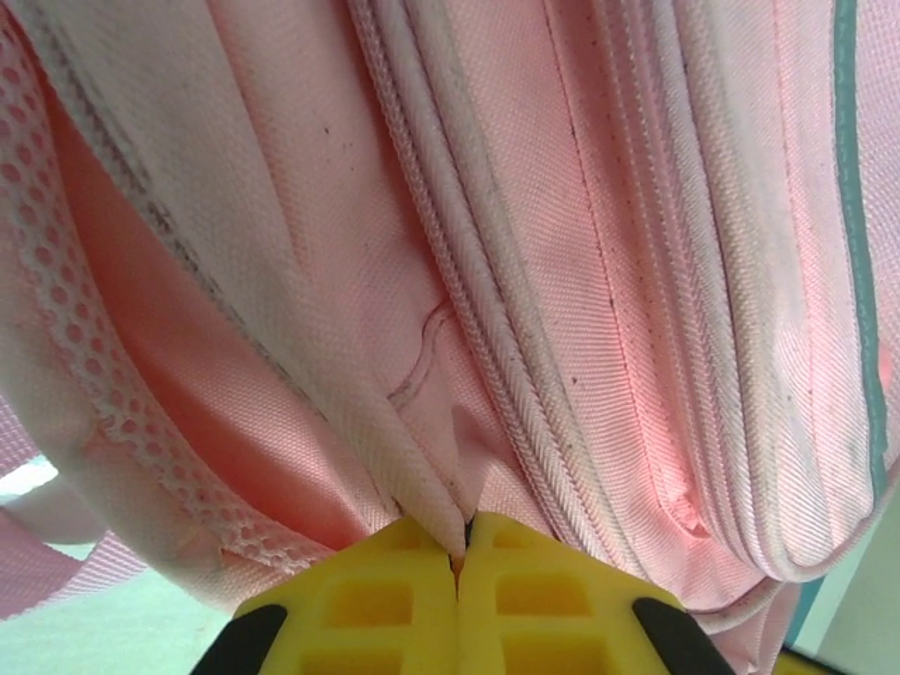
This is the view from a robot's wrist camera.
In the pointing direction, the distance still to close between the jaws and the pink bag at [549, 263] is 2.4 cm.
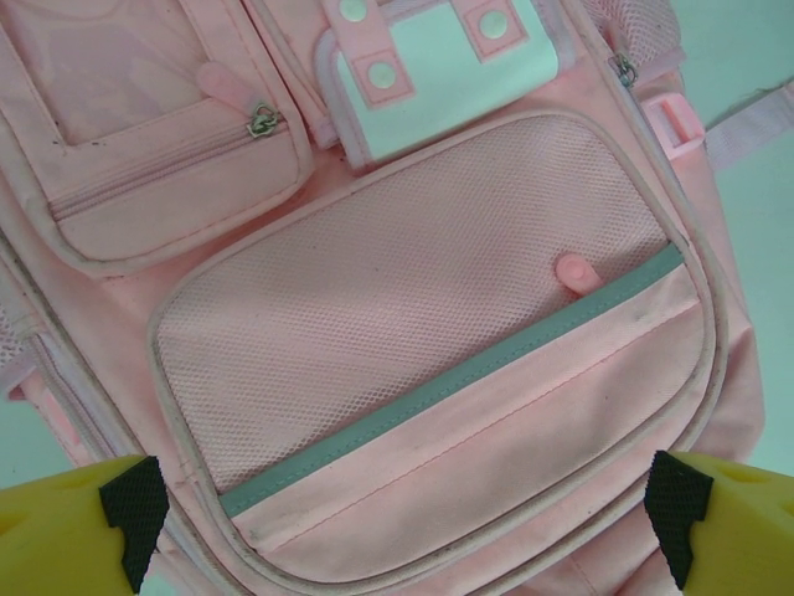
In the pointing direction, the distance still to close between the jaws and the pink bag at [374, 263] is 12.1 cm.
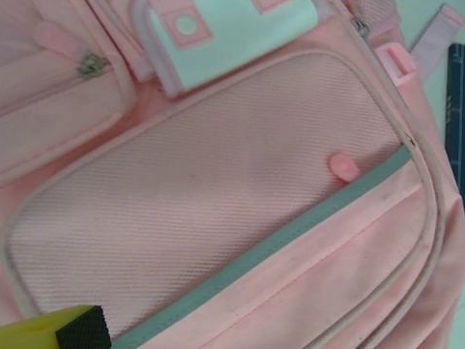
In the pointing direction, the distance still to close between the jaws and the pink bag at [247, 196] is 13.0 cm.
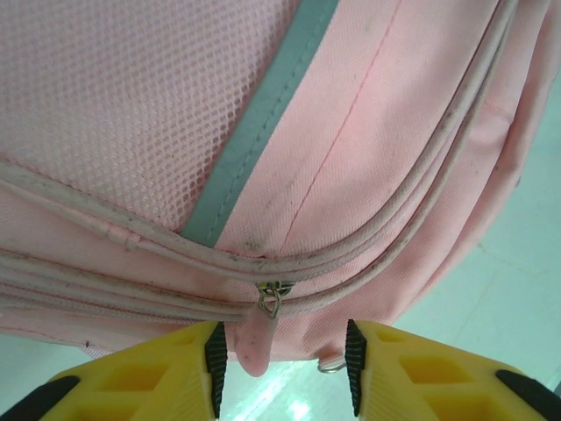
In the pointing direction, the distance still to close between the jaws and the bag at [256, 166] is 2.3 cm.
